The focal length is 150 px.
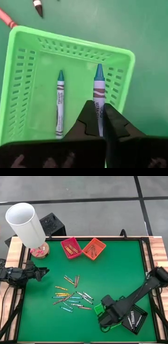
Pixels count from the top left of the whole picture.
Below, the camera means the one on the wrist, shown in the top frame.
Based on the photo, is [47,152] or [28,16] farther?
[28,16]

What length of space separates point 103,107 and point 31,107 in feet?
0.403

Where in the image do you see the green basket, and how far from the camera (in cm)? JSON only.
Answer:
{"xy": [23, 70], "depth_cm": 15.3}

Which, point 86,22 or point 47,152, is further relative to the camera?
point 86,22

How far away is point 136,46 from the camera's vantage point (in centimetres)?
19.3

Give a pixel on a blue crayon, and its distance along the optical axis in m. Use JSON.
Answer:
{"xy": [98, 95], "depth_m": 0.106}

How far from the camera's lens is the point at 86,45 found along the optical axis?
0.428ft

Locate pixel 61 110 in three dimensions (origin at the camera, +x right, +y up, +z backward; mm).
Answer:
(-27, -33, -187)

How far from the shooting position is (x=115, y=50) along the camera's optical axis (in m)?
0.133

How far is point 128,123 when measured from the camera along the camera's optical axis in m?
0.075

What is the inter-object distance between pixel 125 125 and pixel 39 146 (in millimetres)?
48

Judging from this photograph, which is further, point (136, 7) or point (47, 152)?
point (136, 7)

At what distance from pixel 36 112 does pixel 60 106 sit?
33 millimetres

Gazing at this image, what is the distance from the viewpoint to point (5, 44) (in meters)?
0.183

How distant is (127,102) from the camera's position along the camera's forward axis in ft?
0.653

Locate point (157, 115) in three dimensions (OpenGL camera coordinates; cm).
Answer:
(9.9, -4.3, -20.3)

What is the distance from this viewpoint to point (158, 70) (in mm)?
197

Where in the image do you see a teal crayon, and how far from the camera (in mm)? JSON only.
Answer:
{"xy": [60, 105], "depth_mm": 185}

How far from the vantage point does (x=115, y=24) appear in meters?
0.189

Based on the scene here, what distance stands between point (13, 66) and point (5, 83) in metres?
0.016
